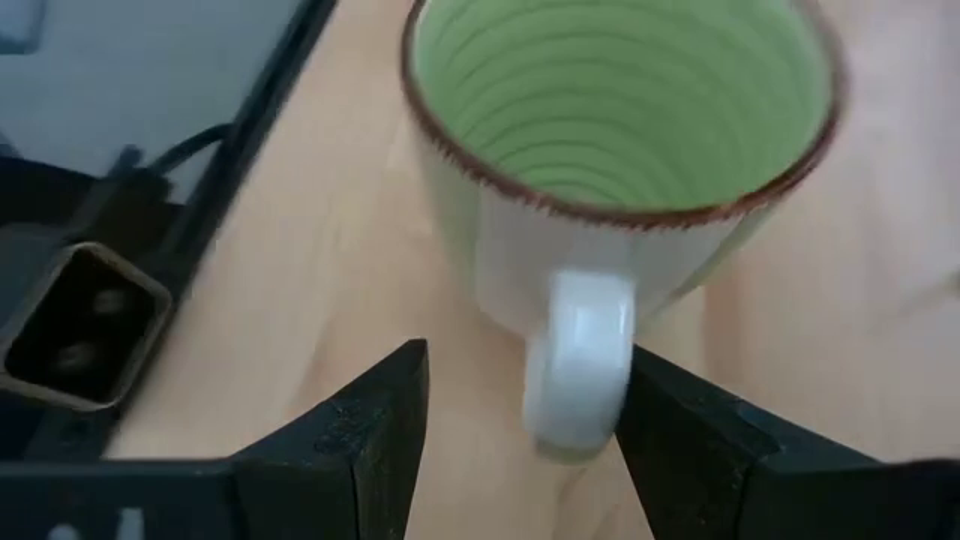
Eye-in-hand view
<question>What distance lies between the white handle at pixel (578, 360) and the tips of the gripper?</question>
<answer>Approx. 2.9cm.</answer>
